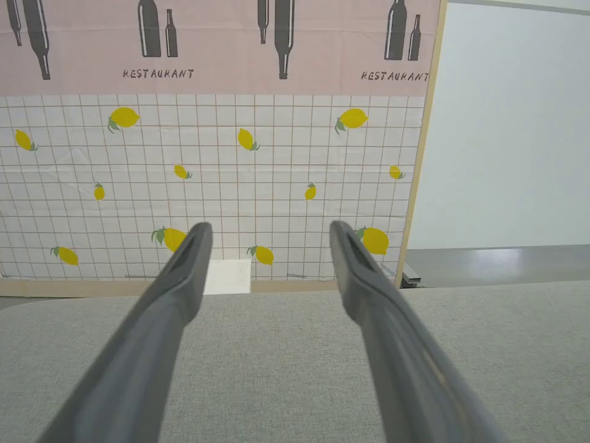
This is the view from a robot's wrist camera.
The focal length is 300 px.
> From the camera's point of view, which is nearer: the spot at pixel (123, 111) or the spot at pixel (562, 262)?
the spot at pixel (123, 111)
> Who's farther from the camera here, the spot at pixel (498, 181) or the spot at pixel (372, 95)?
the spot at pixel (498, 181)
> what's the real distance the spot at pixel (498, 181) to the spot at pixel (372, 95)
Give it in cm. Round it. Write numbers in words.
sixty-seven centimetres
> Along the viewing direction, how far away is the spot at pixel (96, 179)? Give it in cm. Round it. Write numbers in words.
seventy-nine centimetres
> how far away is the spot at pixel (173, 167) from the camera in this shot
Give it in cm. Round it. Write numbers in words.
eighty centimetres
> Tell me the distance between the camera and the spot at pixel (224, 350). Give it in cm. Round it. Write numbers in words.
thirty-one centimetres
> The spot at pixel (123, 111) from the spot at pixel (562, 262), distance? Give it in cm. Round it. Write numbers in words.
one hundred seventy-one centimetres
